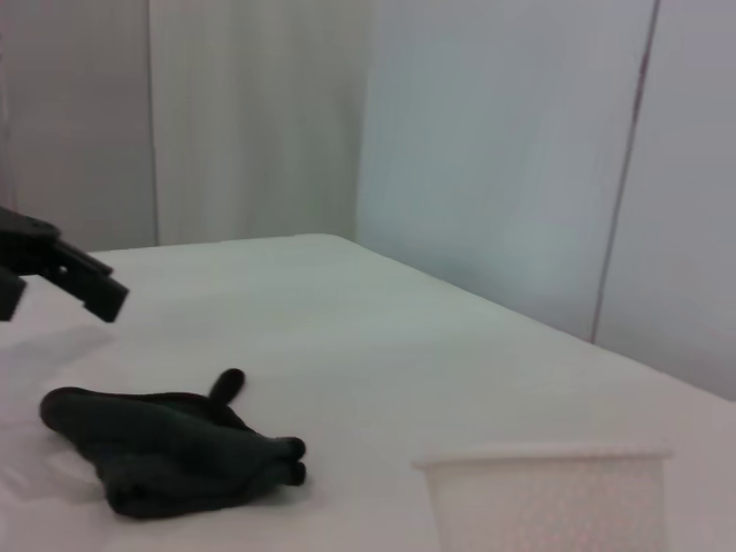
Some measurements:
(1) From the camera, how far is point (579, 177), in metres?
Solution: Around 0.599 metres.
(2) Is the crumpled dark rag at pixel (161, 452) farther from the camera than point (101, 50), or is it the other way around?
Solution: Point (101, 50) is deeper.
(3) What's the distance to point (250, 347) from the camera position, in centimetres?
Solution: Point (250, 347) sits about 51.7 centimetres away.
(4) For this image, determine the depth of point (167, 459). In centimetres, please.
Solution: The depth is 32.8 centimetres.
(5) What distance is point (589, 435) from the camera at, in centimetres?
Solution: It's about 42.0 centimetres away.
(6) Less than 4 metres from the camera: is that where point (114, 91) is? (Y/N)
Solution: Y
